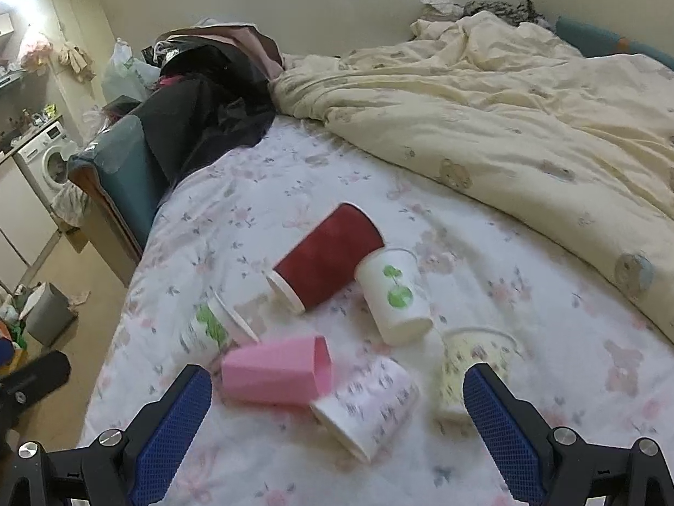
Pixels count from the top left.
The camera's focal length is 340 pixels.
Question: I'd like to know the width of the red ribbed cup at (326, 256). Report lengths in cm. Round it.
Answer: 7 cm.

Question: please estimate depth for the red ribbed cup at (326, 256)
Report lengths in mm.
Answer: 371 mm.

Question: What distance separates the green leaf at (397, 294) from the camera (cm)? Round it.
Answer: 31 cm.

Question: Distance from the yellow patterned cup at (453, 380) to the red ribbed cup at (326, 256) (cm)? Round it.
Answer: 19 cm.

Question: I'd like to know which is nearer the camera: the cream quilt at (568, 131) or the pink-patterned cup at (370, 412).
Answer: The pink-patterned cup.

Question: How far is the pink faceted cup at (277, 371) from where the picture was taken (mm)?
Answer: 283 mm.

